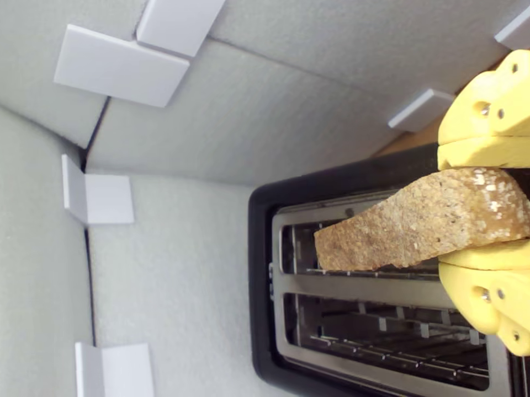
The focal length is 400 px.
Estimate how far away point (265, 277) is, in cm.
49.0
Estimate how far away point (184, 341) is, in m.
0.534
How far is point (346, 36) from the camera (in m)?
0.435
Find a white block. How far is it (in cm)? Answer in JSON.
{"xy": [106, 66], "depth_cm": 40.5}
